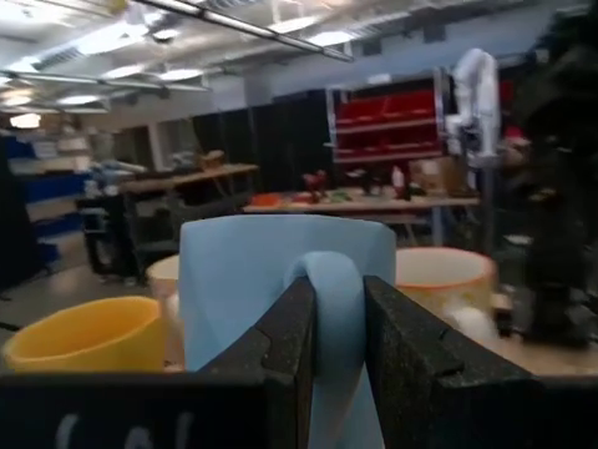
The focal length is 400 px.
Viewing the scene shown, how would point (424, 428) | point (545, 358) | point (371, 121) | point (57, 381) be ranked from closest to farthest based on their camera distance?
1. point (57, 381)
2. point (424, 428)
3. point (545, 358)
4. point (371, 121)

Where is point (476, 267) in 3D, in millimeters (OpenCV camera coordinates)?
(118, 29, 264)

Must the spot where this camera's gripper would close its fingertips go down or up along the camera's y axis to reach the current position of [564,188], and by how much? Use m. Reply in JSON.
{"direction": "up", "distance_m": 0.053}

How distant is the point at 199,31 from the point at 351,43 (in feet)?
6.213

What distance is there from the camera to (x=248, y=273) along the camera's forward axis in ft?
0.383

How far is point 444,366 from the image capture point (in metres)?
0.060

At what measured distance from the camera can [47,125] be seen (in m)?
5.311

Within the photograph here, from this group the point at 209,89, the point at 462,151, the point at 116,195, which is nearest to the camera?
the point at 462,151

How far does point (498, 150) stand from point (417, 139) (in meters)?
1.570

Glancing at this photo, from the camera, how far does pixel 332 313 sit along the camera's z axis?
3.73 inches

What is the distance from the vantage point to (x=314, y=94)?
4669 mm

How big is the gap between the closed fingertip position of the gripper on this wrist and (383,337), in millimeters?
28

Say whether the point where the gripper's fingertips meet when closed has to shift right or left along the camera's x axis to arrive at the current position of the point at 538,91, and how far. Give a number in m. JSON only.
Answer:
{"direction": "right", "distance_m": 0.194}

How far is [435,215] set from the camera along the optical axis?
127.64 inches

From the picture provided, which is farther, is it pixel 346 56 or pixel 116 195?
pixel 346 56

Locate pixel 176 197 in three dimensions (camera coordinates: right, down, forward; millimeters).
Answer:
(-1092, -238, 3613)

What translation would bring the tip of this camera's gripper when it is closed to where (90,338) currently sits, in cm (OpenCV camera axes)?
(-15.9, 6.0, 17.6)

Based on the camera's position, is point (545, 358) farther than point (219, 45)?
No

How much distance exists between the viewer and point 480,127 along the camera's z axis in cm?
236.6

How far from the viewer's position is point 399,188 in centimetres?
320.2

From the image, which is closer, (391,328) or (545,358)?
(391,328)

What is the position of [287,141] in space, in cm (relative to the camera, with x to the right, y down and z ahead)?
(-14.1, -99.0, 484.1)

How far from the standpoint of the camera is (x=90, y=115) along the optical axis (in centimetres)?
561.0

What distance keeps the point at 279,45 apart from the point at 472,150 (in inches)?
137.22

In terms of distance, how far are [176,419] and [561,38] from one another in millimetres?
498

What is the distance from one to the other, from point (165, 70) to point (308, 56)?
1.949m

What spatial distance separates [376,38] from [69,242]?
4.608 meters
